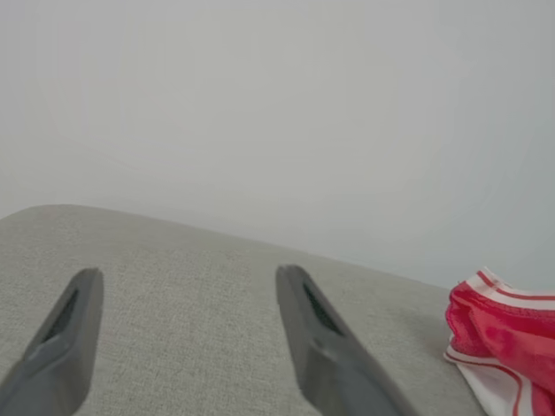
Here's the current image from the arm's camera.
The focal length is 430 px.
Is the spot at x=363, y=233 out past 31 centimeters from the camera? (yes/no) Yes
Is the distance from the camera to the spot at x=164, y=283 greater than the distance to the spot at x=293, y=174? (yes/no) No
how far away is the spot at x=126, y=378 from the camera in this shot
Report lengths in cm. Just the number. 26.4
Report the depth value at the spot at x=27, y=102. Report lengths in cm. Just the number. 60.6
